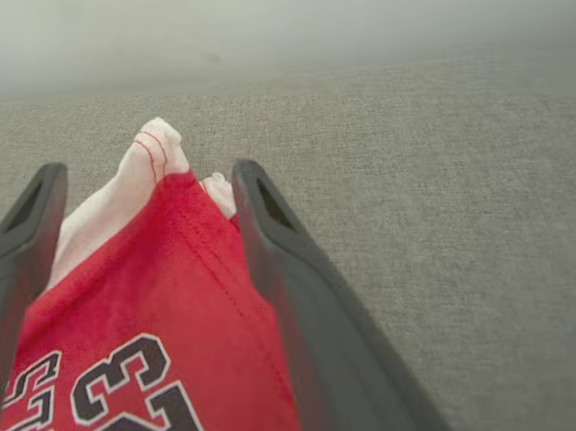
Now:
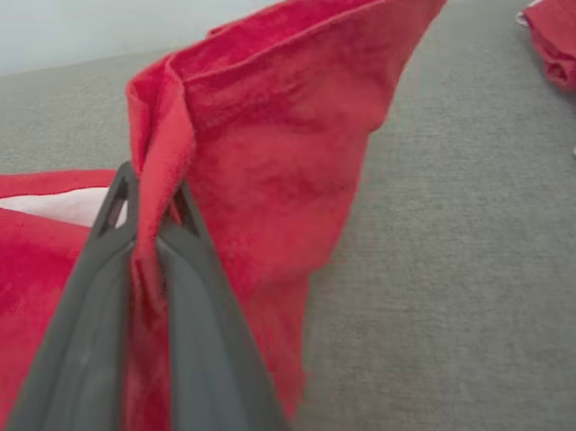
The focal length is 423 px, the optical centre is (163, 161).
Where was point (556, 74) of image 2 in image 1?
out of view
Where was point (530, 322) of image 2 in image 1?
out of view
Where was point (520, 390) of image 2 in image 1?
out of view
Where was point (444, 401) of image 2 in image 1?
out of view
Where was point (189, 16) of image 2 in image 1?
out of view
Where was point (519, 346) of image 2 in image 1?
out of view
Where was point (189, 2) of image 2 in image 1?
out of view
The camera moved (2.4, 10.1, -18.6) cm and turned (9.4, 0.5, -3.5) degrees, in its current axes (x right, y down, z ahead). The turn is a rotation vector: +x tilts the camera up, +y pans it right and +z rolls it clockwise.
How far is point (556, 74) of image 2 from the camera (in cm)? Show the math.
Same point in image 1: out of view, so can't triangulate
Depth ≈ 22.1 cm
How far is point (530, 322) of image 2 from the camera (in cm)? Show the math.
Same point in image 1: out of view, so can't triangulate
Depth ≈ 14.9 cm
